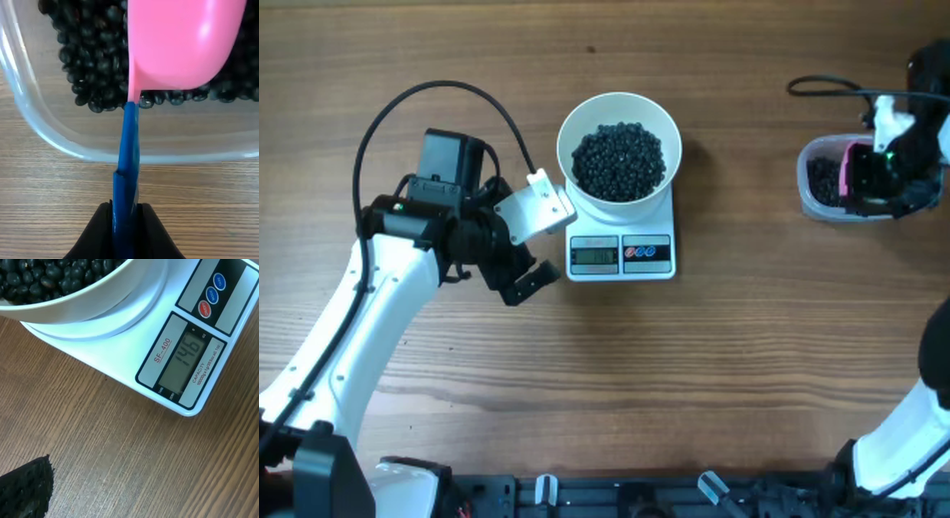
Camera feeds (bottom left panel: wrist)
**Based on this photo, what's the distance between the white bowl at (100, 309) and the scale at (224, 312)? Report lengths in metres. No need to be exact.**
0.11 m

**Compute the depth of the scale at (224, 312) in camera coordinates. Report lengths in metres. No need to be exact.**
0.19 m

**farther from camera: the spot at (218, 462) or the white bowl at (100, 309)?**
the spot at (218, 462)

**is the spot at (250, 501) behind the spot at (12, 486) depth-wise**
yes

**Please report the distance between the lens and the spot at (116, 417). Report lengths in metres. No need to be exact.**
0.22 m

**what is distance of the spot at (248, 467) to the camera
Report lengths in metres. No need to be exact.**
0.20 m

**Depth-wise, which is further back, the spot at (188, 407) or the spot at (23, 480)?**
the spot at (188, 407)

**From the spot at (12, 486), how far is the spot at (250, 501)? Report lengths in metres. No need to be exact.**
0.20 m

